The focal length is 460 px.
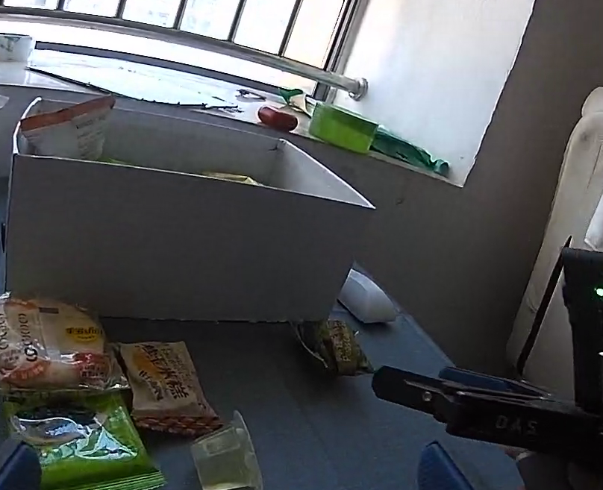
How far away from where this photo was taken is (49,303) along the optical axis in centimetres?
25.3

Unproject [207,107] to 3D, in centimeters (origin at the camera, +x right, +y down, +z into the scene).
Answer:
(-12.1, -18.8, 59.3)

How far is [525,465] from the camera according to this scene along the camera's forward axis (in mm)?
205

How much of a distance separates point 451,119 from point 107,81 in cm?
65.1

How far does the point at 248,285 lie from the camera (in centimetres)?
36.7

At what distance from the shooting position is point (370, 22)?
1122 mm

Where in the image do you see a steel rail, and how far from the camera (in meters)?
(63, 22), 0.768 meters

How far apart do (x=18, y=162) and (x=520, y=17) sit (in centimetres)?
87.2

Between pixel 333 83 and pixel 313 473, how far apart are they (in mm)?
1015

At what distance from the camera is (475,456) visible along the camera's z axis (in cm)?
33.0

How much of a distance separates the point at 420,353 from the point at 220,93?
62.6 centimetres

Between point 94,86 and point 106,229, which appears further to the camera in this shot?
point 94,86

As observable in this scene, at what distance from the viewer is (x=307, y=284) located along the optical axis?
1.298 feet

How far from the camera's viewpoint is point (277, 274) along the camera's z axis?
0.375m

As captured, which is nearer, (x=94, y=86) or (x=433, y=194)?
(x=94, y=86)

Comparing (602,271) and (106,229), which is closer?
(602,271)

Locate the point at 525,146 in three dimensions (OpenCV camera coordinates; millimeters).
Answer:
(465, -213, 855)

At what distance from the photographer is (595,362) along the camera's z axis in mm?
191

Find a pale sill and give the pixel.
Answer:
(107,81)
